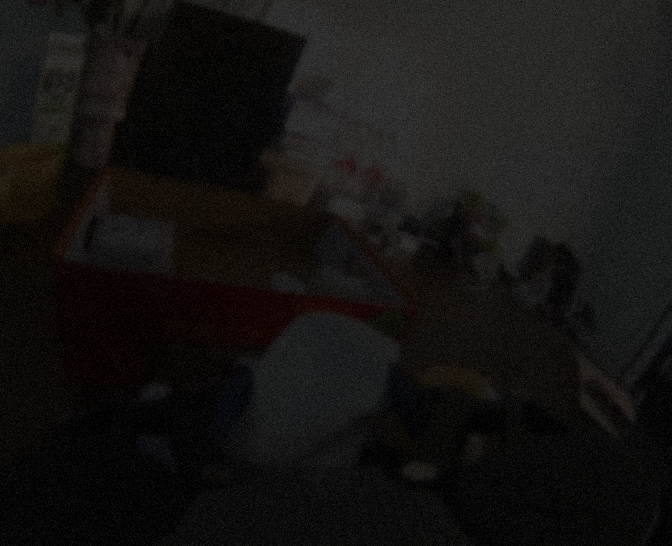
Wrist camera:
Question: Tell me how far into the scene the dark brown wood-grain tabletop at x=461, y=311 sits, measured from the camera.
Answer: 59.0 centimeters

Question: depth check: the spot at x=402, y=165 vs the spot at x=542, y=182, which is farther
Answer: The spot at x=542, y=182

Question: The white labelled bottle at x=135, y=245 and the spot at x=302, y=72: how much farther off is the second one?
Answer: 35.0 centimeters

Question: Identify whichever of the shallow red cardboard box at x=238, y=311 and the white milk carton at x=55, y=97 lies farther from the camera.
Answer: The white milk carton

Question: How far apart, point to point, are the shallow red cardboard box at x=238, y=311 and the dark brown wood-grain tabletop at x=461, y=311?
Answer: 45.3 centimeters

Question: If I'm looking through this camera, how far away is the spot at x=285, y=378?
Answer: 13.2 centimeters

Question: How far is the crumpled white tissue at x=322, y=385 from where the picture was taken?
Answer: 13.2 centimeters

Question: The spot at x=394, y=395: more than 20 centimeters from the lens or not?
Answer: No

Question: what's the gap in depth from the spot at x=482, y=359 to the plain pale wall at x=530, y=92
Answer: 37.1 centimeters

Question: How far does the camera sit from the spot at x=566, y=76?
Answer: 83.6 centimeters

